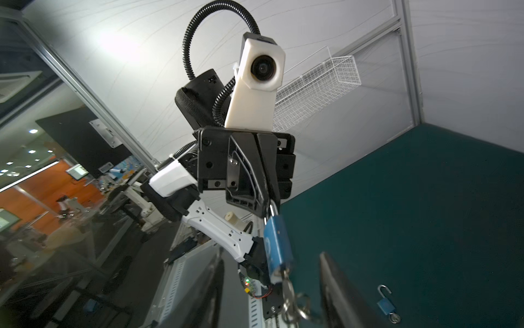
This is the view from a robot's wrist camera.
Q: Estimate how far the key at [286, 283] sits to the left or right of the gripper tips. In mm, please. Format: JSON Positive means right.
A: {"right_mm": 8}
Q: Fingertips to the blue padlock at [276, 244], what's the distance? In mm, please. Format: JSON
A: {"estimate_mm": 10}
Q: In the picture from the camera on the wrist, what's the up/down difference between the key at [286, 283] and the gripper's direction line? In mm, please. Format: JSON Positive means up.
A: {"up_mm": -2}
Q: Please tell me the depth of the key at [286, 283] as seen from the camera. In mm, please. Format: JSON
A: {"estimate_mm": 88}
